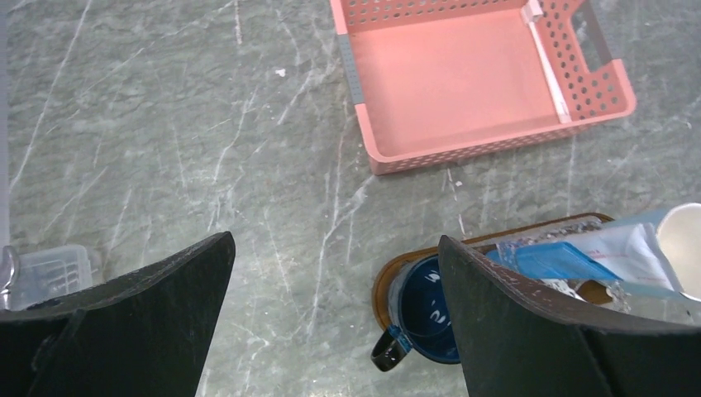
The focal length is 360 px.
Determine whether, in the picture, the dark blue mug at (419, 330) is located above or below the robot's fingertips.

below

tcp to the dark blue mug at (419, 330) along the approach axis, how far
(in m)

approximately 0.036 metres

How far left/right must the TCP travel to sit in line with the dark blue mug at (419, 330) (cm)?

right by 7.1 centimetres

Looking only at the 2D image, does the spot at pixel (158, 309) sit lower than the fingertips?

yes

